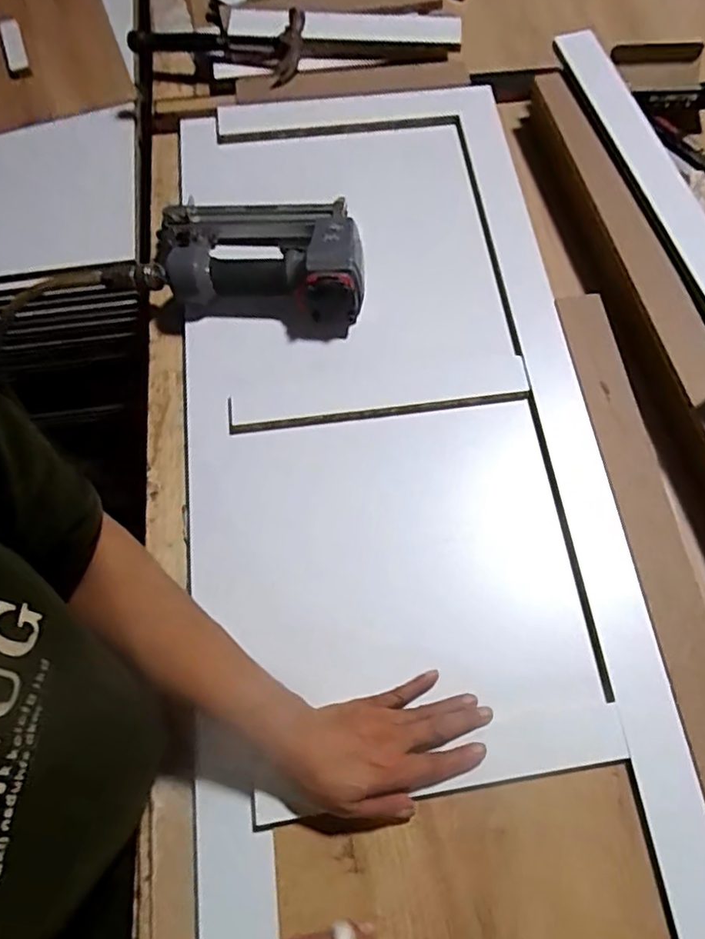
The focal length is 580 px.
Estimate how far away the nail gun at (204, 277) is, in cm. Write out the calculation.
Edge pixels: (155, 242), (365, 267)
Physical size ≈ 22.8 cm
Size in the image = √((365 − 155)² + (267 − 242)²) = 211 px
Distance from the camera = focal length × physical size / size in the image = 580 × 22.8 / 211 = 62.7 cm
